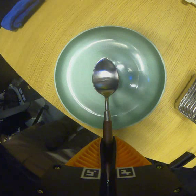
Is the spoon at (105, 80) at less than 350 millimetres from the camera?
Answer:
Yes
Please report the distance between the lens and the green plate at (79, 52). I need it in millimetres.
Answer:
Roughly 209 millimetres
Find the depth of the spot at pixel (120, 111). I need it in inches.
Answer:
Roughly 8.5 inches
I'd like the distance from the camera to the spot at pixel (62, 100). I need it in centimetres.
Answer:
Roughly 21.6 centimetres
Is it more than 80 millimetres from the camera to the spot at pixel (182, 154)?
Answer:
Yes
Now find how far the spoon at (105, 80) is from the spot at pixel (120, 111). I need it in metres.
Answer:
Roughly 0.083 metres
